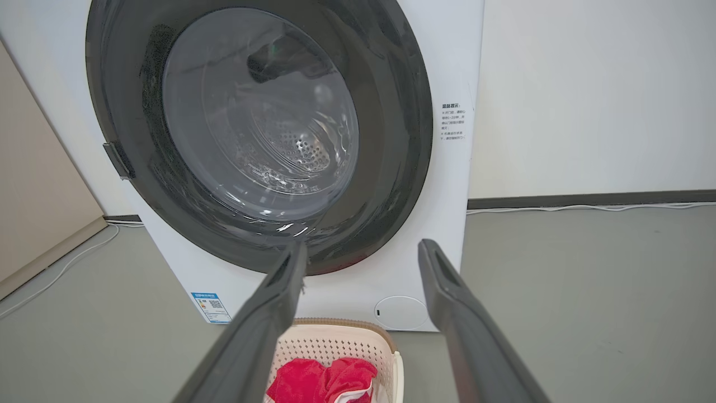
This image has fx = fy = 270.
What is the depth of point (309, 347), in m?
0.597
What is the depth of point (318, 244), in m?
0.511
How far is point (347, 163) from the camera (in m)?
0.461
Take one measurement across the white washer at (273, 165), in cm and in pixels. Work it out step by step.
True span ≈ 59.2 cm
Edges: (114, 165), (469, 165)
Span in pixels = 469 - 114 = 355 px
